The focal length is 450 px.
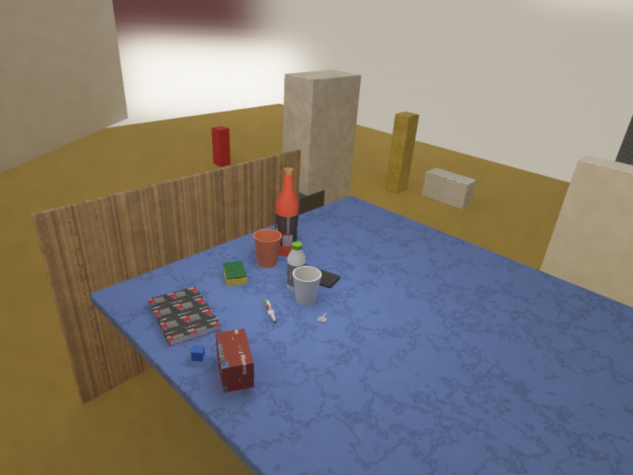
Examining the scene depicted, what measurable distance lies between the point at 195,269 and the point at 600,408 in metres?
1.15

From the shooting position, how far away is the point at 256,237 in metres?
1.46

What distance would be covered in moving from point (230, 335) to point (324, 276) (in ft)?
1.46

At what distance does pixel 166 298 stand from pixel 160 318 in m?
0.09

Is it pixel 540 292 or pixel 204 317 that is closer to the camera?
pixel 204 317

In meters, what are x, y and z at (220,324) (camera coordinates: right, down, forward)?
(-0.252, 0.227, 1.169)

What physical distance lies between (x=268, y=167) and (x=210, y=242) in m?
0.44

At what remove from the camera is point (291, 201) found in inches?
56.97

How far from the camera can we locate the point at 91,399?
6.038 feet

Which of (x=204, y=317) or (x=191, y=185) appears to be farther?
(x=191, y=185)

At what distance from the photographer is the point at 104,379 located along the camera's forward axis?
1853mm

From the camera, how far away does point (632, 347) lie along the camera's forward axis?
121.4 cm

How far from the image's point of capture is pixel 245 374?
0.99 m

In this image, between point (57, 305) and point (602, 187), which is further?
point (602, 187)

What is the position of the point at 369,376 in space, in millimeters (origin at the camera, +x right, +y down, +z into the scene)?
(127, 330, 1061)

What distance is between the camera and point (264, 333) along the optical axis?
1.17m

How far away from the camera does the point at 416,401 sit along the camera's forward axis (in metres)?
1.00
